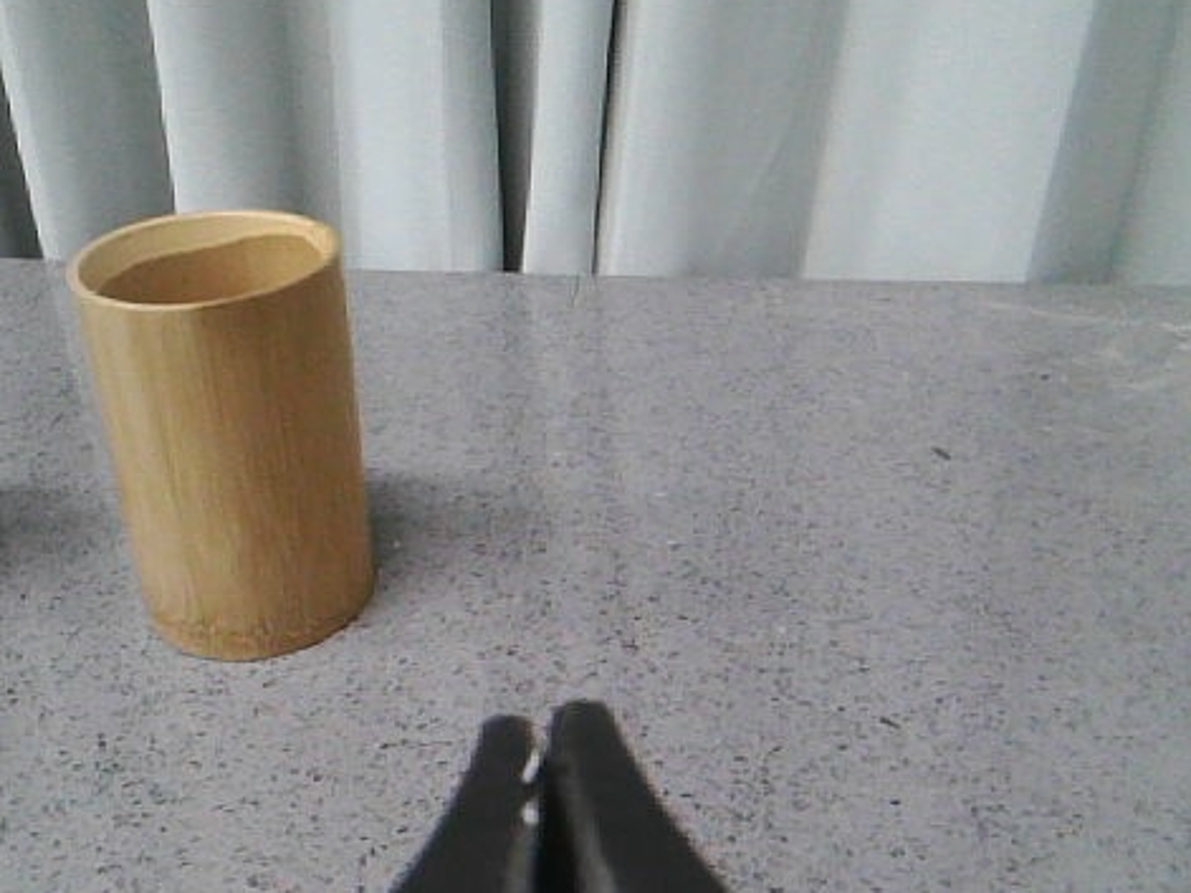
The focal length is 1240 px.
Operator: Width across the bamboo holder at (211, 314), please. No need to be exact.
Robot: 8 centimeters
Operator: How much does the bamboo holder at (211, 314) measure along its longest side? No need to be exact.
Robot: 15 centimeters
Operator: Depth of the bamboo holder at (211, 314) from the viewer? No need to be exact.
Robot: 35 centimeters
